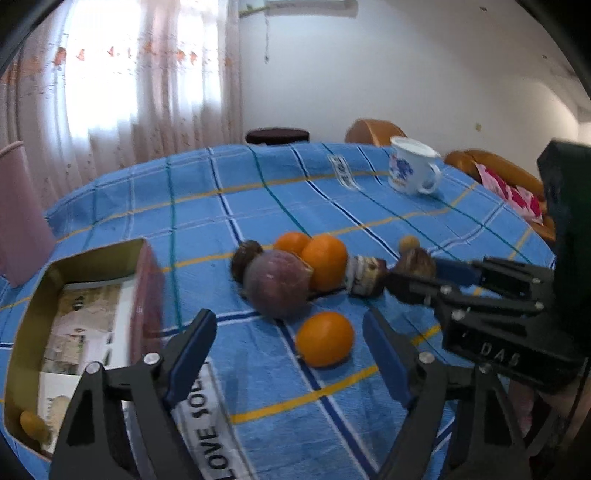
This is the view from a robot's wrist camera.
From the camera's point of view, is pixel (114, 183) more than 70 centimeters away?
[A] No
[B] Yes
[A]
